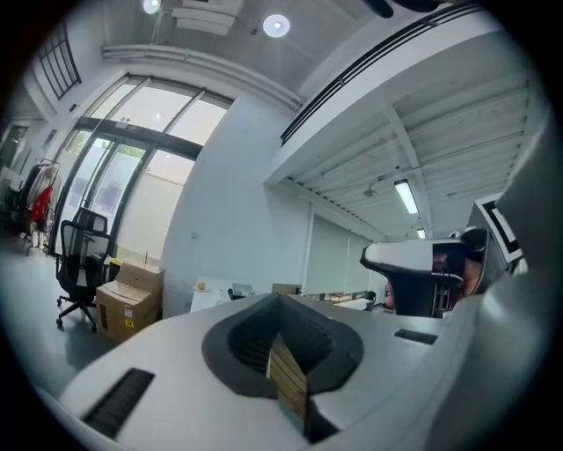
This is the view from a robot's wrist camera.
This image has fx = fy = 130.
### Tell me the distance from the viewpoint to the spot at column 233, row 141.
It's 7.1 ft away.

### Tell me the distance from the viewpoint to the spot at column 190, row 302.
It's 4.8 ft away.

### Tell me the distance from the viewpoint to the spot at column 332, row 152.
It's 5.6 ft away.

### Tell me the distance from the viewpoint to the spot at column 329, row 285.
It's 10.4 ft away.

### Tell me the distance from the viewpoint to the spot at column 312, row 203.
It's 9.6 ft away.

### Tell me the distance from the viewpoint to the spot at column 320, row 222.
It's 10.9 ft away.

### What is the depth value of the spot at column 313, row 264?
The spot at column 313, row 264 sits about 9.7 ft away.

